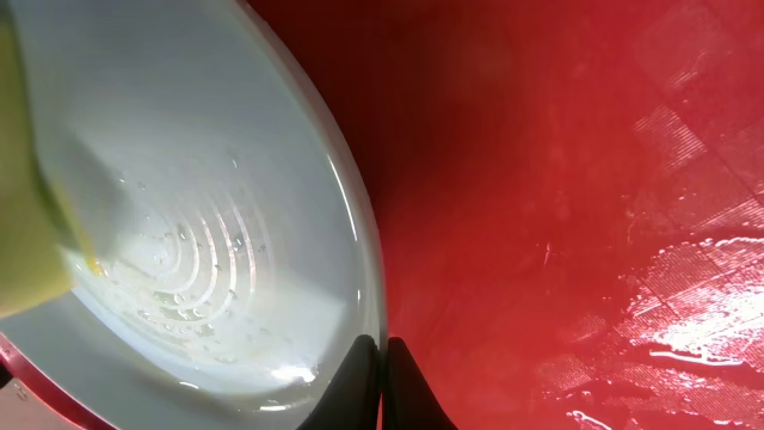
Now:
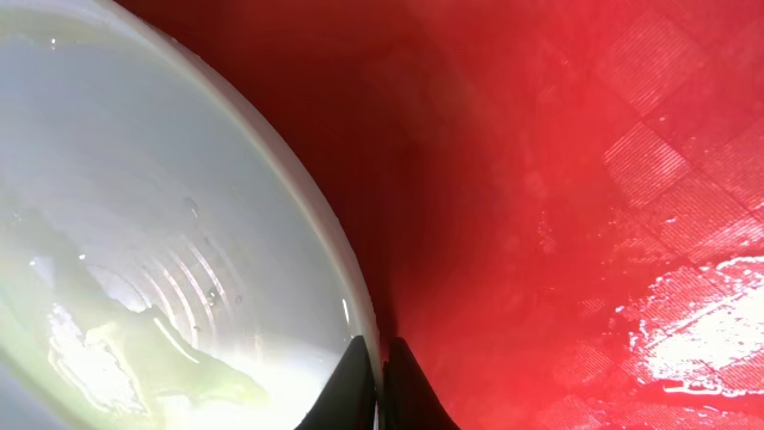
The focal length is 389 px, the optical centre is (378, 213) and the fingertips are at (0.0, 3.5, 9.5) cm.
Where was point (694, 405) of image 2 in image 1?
[677, 368]
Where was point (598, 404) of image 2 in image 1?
[590, 361]
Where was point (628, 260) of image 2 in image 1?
[635, 233]
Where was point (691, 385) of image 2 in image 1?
[678, 349]
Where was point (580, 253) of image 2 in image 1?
[591, 222]
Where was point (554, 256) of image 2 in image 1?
[566, 224]
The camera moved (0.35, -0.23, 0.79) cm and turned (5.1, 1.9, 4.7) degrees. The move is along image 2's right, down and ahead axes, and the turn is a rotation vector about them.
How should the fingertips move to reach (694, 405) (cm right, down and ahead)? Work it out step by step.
Same point in image 1: (677, 368)
Lens distortion: small
With the camera's turn undone = (677, 368) rotated by (-5.1, -1.9, -4.7) degrees = (681, 380)
Parallax in y = 380 - 405 = -25 px
Pixels from centre = 380 - 213 = 167 px
Depth = (focal length * move down - pixels from centre * move ahead) / parallax = (389 * (-0.23) - 167 * 0.79) / (-25) = (-89.47 - 131.93) / (-25) = -221.4 / (-25) = 8.9 cm
Right of the camera = (x - centre x) * depth / focal length = (694 - 378) * 8.9 / 389 = 7.2 cm
Down from the camera = (y - centre y) * depth / focal length = (405 - 213) * 8.9 / 389 = 4.4 cm
From the fingertips = (right, down, depth) - fingertips = (7.2, 4.4, 8.9) - (0.0, 3.5, 9.5) = (7.2, 0.9, -0.6) cm
Would closing now pinch that exact spot? no
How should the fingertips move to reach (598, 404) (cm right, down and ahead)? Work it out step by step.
Same point in image 1: (590, 361)
Lens distortion: small
With the camera's turn undone = (590, 361) rotated by (-5.1, -1.9, -4.7) degrees = (594, 381)
Parallax in y = 381 - 404 = -23 px
Pixels from centre = 381 - 213 = 168 px
Depth = (focal length * move down - pixels from centre * move ahead) / parallax = (389 * (-0.23) - 168 * 0.79) / (-23) = (-89.47 - 132.72) / (-23) = -222.19 / (-23) = 9.7 cm
Right of the camera = (x - centre x) * depth / focal length = (598 - 378) * 9.7 / 389 = 5.5 cm
Down from the camera = (y - centre y) * depth / focal length = (404 - 213) * 9.7 / 389 = 4.8 cm
From the fingertips = (right, down, depth) - fingertips = (5.5, 4.8, 9.7) - (0.0, 3.5, 9.5) = (5.5, 1.3, 0.2) cm
Would closing now pinch that exact spot? no
